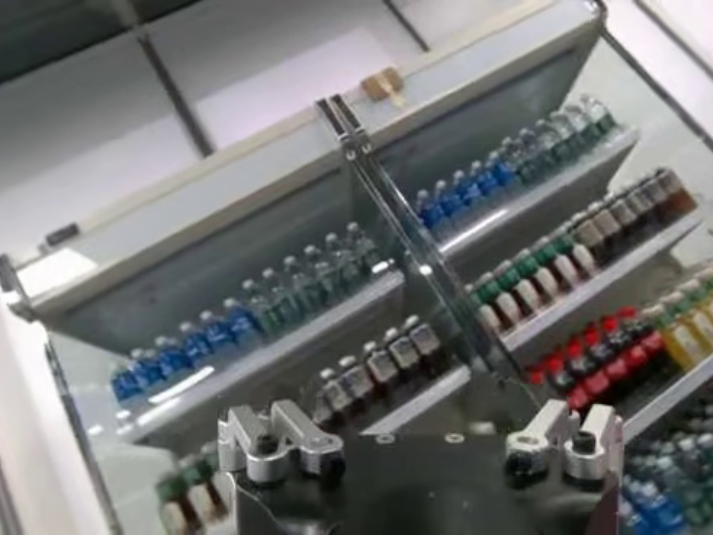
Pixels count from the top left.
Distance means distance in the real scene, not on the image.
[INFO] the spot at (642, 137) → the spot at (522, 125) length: 0.42m.
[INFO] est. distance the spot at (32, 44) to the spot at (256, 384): 2.37m.
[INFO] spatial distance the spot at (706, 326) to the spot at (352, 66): 2.16m.
